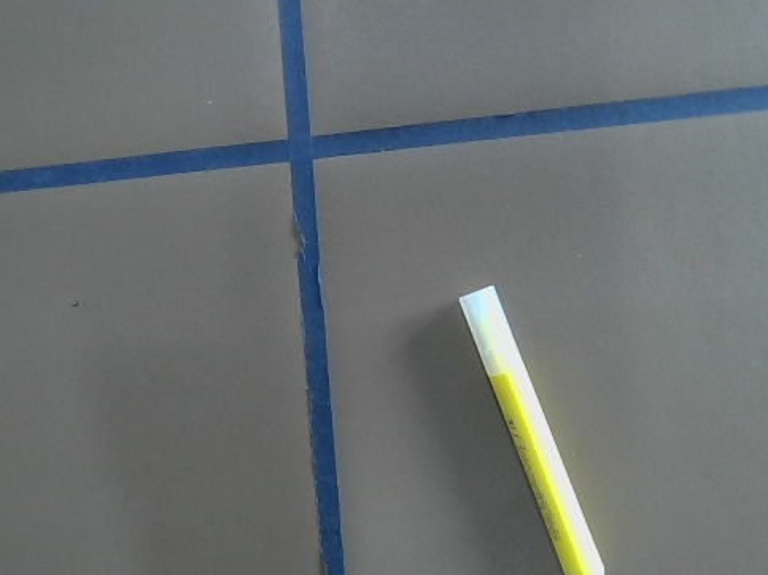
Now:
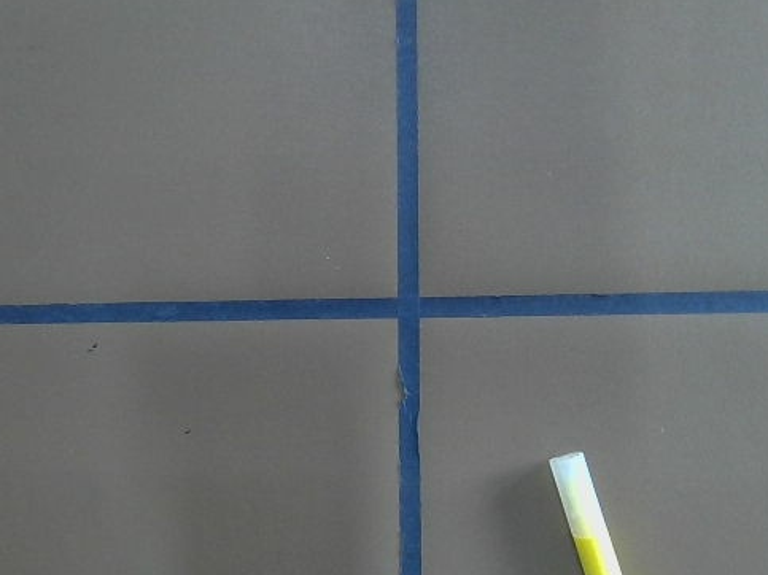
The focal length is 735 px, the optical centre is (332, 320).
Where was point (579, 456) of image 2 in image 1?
[490, 290]
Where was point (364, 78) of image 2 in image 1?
out of view
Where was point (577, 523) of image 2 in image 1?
[492, 360]
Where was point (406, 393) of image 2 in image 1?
[304, 241]
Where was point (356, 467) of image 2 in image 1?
[257, 326]
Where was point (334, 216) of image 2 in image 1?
[213, 56]
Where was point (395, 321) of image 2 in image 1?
[286, 165]
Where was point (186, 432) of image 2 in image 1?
[75, 305]
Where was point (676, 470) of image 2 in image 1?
[595, 298]
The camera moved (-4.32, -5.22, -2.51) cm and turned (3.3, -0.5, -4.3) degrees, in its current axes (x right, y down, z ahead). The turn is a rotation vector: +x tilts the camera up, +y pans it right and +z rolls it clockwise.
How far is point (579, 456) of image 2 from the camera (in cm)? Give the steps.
In image 1: (490, 290)
Lens distortion: small
With the camera's turn undone = (490, 290) rotated by (-3.3, 0.5, 4.3) degrees = (497, 344)
Disparity in y = 344 - 456 = -112 px
Pixels from centre = 344 - 320 = 24 px
Depth = (focal length * move down - pixels from centre * move ahead) / disparity = (735 * (-5.22) - 24 * (-2.51)) / (-112) = (-3836.7 - (-60.24)) / (-112) = -3776.46 / (-112) = 33.7 cm
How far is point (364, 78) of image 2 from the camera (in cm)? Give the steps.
In image 1: out of view, so can't triangulate
Estimated depth: about 36.3 cm
